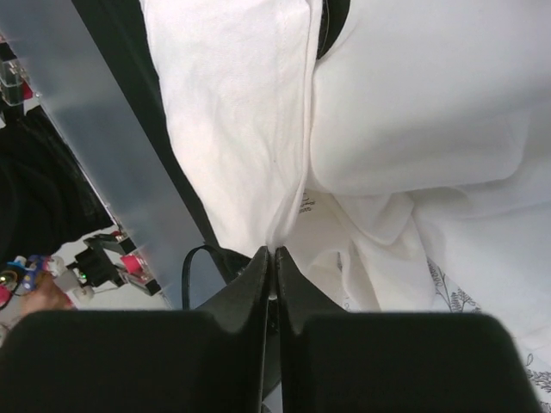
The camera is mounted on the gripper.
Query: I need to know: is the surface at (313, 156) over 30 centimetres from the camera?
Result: No
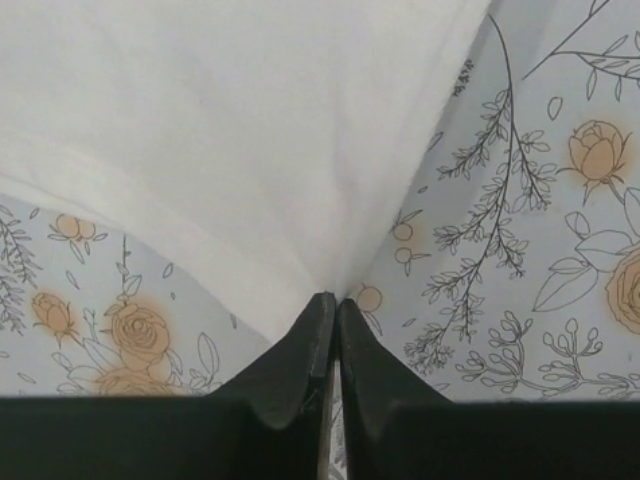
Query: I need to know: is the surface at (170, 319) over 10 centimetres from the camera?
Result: Yes
